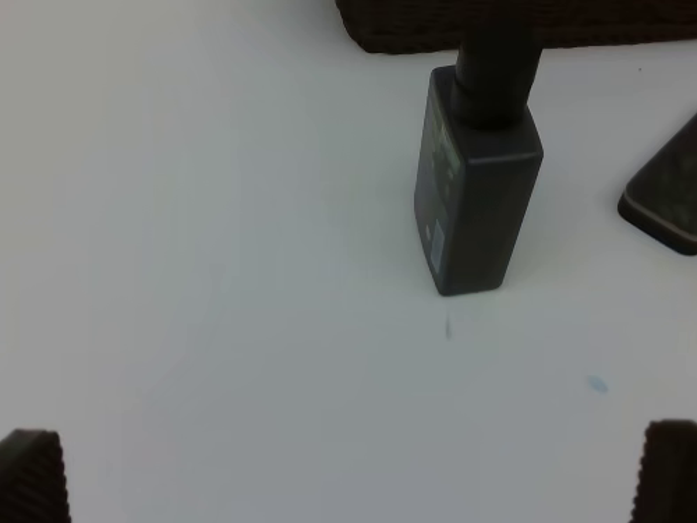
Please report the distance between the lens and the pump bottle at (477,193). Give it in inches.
13.8 in
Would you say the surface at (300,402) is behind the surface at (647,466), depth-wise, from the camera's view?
Yes
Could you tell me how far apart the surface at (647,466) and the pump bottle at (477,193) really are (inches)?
9.5 in
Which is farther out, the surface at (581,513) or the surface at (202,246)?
The surface at (202,246)
